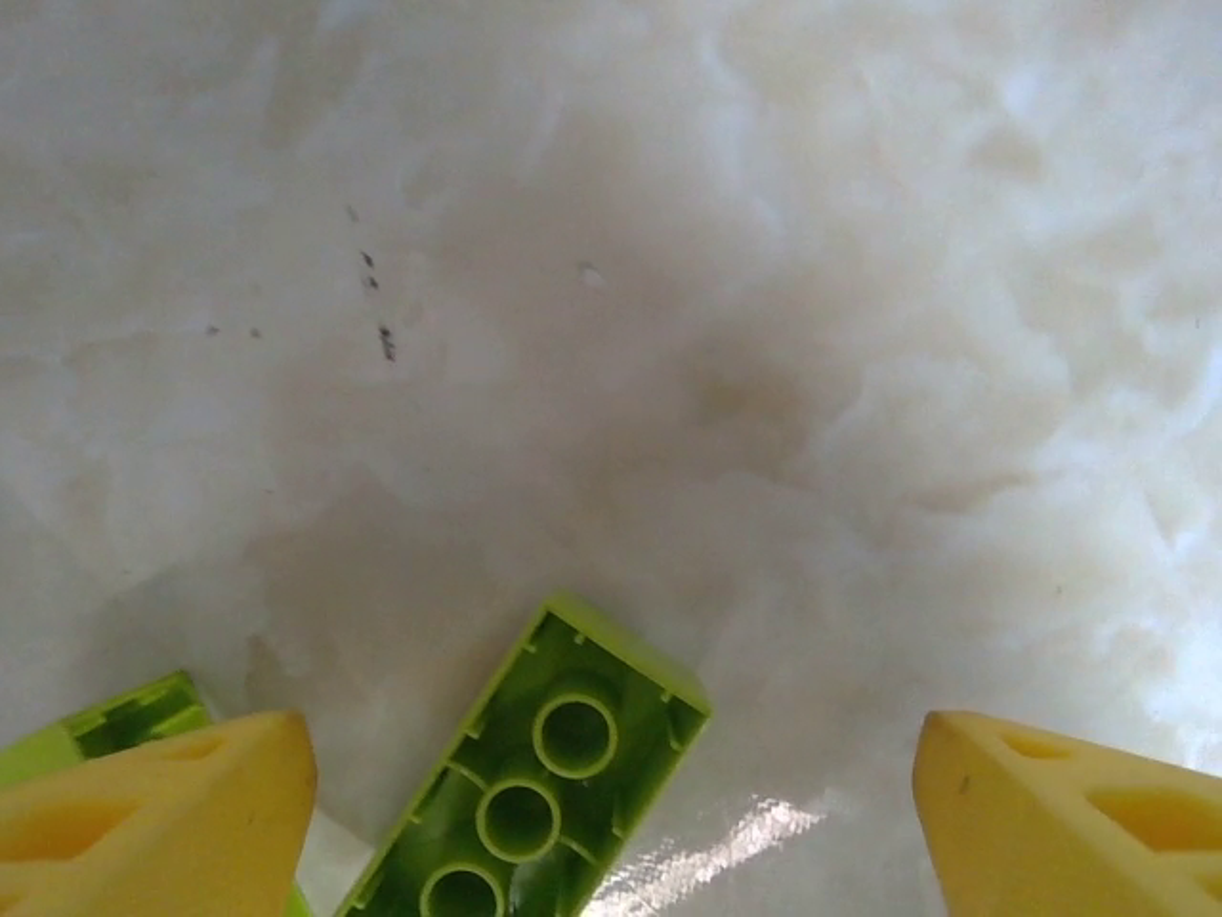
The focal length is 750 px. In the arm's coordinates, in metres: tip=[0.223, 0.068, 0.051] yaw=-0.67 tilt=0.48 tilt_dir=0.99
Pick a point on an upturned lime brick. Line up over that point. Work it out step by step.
Upturned lime brick: pixel (545, 765)
Spot straight below the gripper: (622, 689)
Error right in the image ≈ -0.013 m
Error up in the image ≈ -0.011 m
Image right, in the arm's axes = (cos(yaw), sin(yaw)) = (cos(-0.67), sin(-0.67)) = (0.784, -0.621)
Image up, in the arm's axes = (-sin(yaw), cos(yaw)) = (0.621, 0.784)
Move = error right × image right + error up × image up = -0.013 × (0.784, -0.621) + (-0.011) × (0.621, 0.784) = (-0.017, -0.001) m
New position = tip + move = (0.223, 0.068) + (-0.017, -0.001) = (0.206, 0.067) m
Distance to move = √((-0.017)² + (-0.001)²) = 0.017 m
Already lined up (within 0.02 m)? 0.017 < 0.02, so yes
